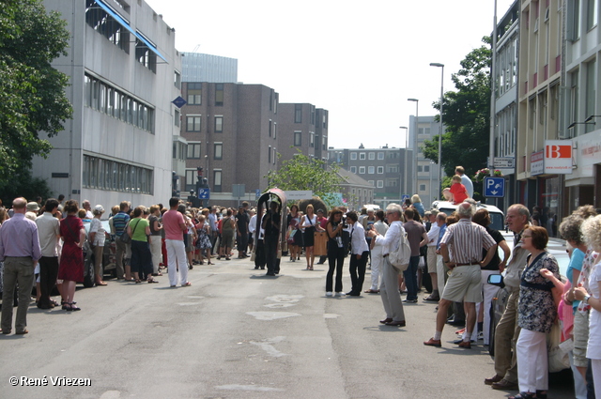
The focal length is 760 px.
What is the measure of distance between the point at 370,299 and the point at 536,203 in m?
24.4

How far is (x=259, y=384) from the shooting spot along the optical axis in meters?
7.41

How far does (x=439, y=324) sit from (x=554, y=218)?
77.7ft

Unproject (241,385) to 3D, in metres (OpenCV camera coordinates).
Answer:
(-0.56, 1.79, 7.35)

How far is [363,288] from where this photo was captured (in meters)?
18.4

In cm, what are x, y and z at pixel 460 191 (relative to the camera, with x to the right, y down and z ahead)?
(348, -18, 1659)

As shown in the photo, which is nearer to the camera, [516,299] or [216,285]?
[516,299]

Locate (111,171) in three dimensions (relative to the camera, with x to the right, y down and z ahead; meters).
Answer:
(-9.12, -1.36, 36.78)

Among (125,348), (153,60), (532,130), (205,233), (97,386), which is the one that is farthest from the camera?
(153,60)

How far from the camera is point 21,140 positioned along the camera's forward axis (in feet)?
81.3

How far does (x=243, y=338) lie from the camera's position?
33.2ft

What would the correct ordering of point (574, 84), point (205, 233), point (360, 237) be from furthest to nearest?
point (574, 84) → point (205, 233) → point (360, 237)

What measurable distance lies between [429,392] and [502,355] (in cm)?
107

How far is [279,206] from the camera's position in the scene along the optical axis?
2184cm

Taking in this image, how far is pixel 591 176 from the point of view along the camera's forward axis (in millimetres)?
26375

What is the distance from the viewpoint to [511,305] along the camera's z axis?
7.98 metres

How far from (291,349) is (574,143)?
73.1 feet

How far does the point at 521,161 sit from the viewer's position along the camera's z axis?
40.0 m

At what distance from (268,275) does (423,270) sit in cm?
453

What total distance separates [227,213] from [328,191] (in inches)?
1131

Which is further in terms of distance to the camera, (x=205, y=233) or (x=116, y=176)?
(x=116, y=176)

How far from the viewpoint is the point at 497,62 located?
48.6m

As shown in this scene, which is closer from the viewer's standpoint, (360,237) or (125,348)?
(125,348)
